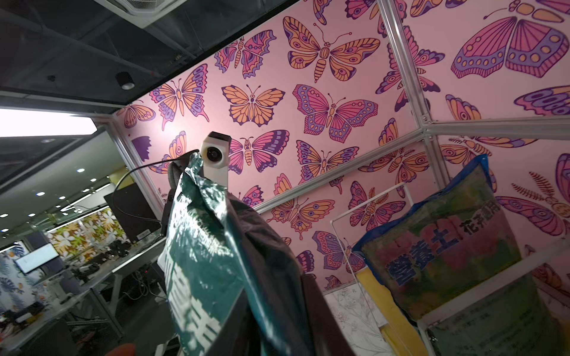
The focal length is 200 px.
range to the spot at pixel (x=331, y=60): 67.4 cm
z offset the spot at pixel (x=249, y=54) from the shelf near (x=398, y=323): 32.7 cm
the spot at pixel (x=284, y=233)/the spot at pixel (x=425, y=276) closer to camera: the spot at pixel (x=425, y=276)
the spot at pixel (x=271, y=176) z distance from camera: 77.0 cm
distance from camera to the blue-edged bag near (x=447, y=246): 23.6 cm
